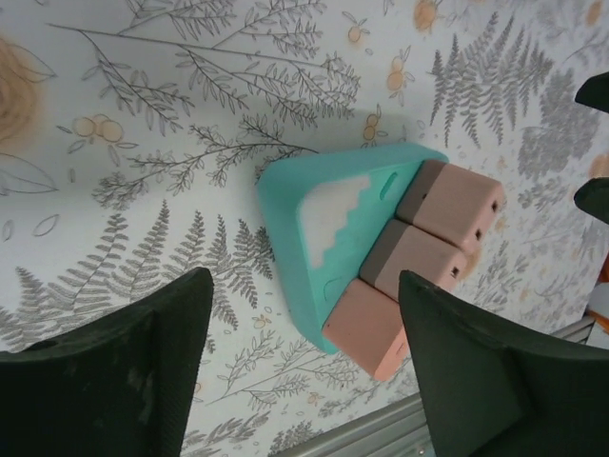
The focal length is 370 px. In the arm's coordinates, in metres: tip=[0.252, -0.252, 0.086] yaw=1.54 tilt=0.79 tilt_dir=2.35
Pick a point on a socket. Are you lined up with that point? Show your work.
Socket: pixel (304, 213)
Where the gripper would land, going straight down: (228, 227)
Error right in the picture ≈ 0.018 m
Error up in the picture ≈ 0.017 m
Picture right, in the arm's axes = (cos(yaw), sin(yaw)) = (cos(1.54), sin(1.54)) = (0.031, 1.000)
Picture up, in the arm's axes = (-sin(yaw), cos(yaw)) = (-1.000, 0.031)
Move = error right * picture right + error up * picture up = 0.018 * (0.031, 1.000) + 0.017 * (-1.000, 0.031) = (-0.016, 0.019) m
New position = tip + move = (0.252, -0.252) + (-0.016, 0.019) = (0.236, -0.233) m
Length of the move = sqrt((-0.016)^2 + 0.019^2) = 0.025 m
Lined up (within 0.02 m)? 0.025 >= 0.02, so no
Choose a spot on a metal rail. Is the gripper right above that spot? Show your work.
Metal rail: pixel (381, 433)
Where the gripper would land, going straight down: (228, 227)
Error right in the picture ≈ 0.152 m
Error up in the picture ≈ -0.255 m
Picture right, in the arm's axes = (cos(yaw), sin(yaw)) = (cos(1.54), sin(1.54)) = (0.031, 1.000)
Picture up, in the arm's axes = (-sin(yaw), cos(yaw)) = (-1.000, 0.031)
Move = error right * picture right + error up * picture up = 0.152 * (0.031, 1.000) + (-0.255) * (-1.000, 0.031) = (0.260, 0.144) m
New position = tip + move = (0.252, -0.252) + (0.260, 0.144) = (0.512, -0.108) m
Length of the move = sqrt(0.260^2 + 0.144^2) = 0.297 m
Lined up (within 0.02 m)? 0.297 >= 0.02, so no
